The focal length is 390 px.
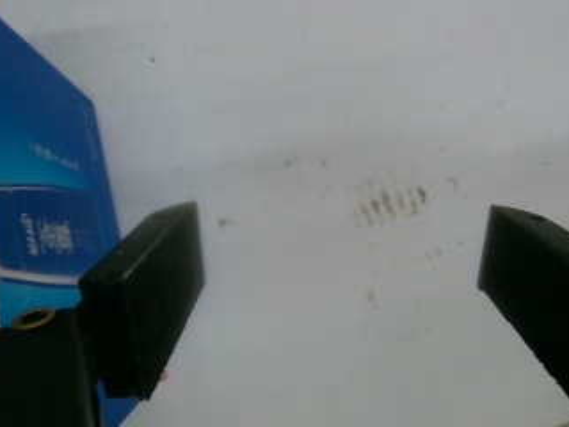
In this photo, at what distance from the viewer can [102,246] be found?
0.936ft

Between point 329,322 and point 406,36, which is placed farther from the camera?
point 406,36

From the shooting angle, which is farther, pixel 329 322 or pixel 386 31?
pixel 386 31

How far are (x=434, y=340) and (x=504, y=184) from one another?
159mm

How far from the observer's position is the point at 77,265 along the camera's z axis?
9.52 inches

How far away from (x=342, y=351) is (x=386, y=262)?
8.7 cm

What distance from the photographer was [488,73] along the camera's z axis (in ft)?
1.172

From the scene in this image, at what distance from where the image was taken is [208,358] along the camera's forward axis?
0.326 metres

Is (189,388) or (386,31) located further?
(386,31)

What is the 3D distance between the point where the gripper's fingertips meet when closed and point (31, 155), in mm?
188

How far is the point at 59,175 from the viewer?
243mm

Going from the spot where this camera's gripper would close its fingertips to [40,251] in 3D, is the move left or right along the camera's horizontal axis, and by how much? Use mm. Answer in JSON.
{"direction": "left", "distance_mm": 141}

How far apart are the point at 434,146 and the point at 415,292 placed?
0.135 m

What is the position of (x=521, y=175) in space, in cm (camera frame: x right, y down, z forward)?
(22.5, -3.6, 35.2)

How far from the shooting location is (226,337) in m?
0.328

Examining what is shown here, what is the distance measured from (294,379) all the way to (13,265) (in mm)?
231

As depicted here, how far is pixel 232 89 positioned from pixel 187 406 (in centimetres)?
27.2

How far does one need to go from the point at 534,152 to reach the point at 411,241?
15.0 centimetres

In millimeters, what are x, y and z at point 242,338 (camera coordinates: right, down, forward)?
(-35, 106, 328)

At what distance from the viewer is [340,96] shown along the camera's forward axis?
34.8cm

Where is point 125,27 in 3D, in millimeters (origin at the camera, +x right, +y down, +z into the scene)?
(-138, -162, 342)

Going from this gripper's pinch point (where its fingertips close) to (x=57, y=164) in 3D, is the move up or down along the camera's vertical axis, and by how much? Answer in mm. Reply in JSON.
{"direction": "up", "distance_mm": 38}

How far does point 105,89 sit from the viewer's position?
33.8cm

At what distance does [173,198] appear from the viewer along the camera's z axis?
33.4cm

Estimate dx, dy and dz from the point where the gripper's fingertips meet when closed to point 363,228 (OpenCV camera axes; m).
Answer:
(0.055, 0.006, 0.228)
